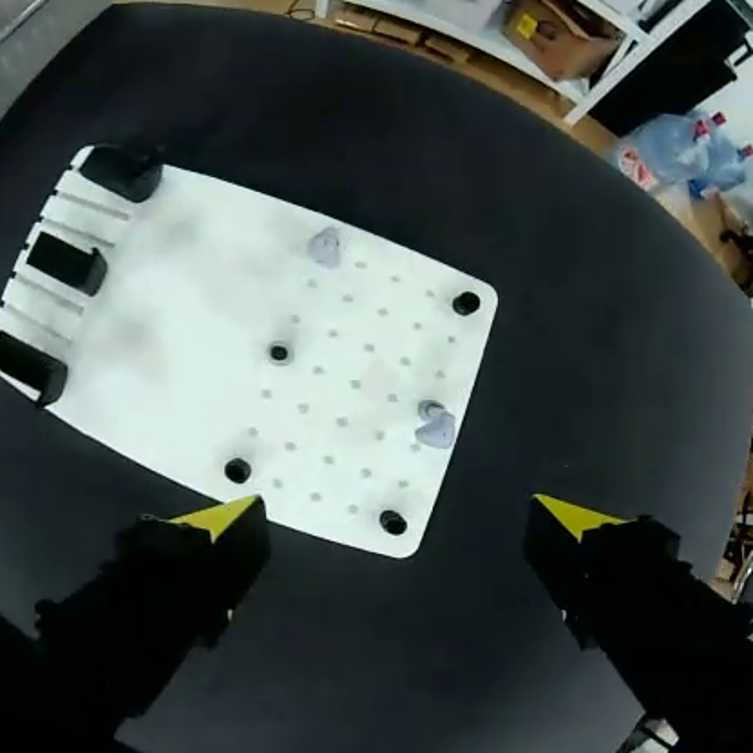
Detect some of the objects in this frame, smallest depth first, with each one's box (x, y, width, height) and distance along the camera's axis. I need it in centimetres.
1. gray plastic piece: [308, 226, 32, 44]; 16.0 cm
2. gray plastic piece: [415, 402, 41, 47]; 16.1 cm
3. clear plastic water bottle: [610, 114, 101, 76]; 97.5 cm
4. cardboard box: [424, 34, 50, 31]; 111.4 cm

